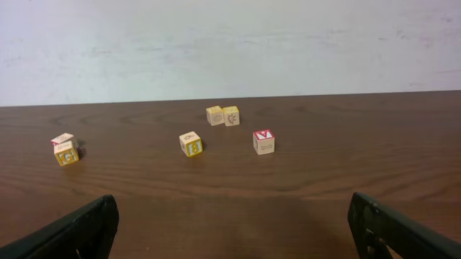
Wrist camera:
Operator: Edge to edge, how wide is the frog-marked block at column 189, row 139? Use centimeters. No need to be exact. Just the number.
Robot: 4
